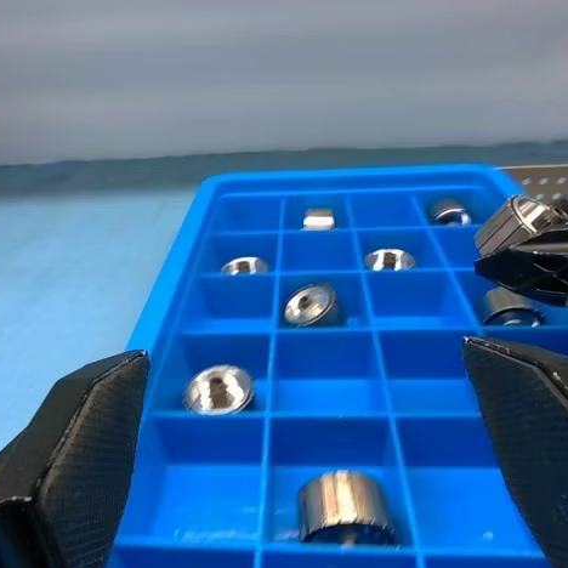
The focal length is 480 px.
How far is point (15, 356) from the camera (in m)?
0.31
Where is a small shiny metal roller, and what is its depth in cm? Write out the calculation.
Pixel: (220, 388)
Edges: (186, 390), (254, 390)
Apparent size = 254 - 186 = 68 px
Physical size ≈ 3.2 cm
Distance = focal length · physical size / apparent size = 480 · 3.2 / 68 = 22.6 cm
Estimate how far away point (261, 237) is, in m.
0.33
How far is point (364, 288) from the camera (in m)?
0.27
